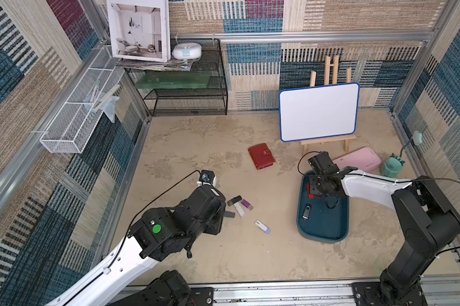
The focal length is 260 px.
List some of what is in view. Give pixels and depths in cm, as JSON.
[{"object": "red leather wallet", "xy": [263, 158], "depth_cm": 105.8}]
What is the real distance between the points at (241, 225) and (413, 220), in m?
0.563
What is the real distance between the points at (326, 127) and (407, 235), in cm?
55.6
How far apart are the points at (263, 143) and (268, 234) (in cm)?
38.4
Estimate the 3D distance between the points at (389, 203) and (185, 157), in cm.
78.5
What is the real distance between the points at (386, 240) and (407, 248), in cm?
32.9
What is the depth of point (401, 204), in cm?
49.3
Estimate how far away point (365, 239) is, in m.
0.861
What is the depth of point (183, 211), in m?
0.514
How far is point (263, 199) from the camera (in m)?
0.949
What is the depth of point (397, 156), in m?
0.949
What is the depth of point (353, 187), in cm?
66.6
